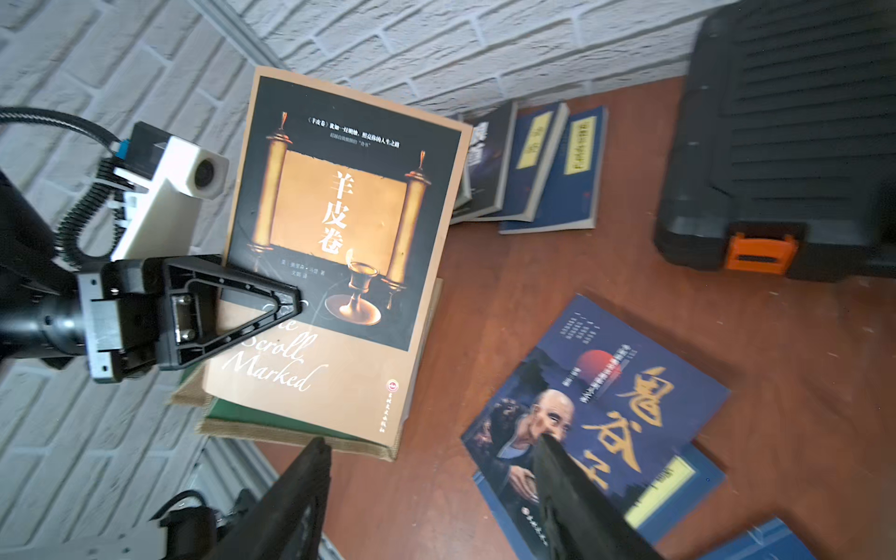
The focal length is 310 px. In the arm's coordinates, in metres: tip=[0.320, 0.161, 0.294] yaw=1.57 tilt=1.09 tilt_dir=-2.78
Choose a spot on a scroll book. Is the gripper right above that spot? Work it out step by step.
Scroll book: at (339, 218)
Where the gripper would land: (604, 468)
Gap right in the image ≈ -0.099 m
Gap up in the image ≈ 0.142 m
Image right, in the arm's axes = (cos(yaw), sin(yaw)) = (cos(1.57), sin(1.57)) = (0.001, 1.000)
Image up, in the arm's axes = (-sin(yaw), cos(yaw)) = (-1.000, 0.001)
Move = gap right × image right + gap up × image up = -0.099 × (0.001, 1.000) + 0.142 × (-1.000, 0.001) = (-0.142, -0.099) m
Goal = tip + move = (0.320, 0.161) + (-0.142, -0.099) = (0.178, 0.062) m
Distance to move = √((-0.142)² + (-0.099)²) = 0.173 m
Lined up (within 0.02 m)? 0.173 ≥ 0.02, so no
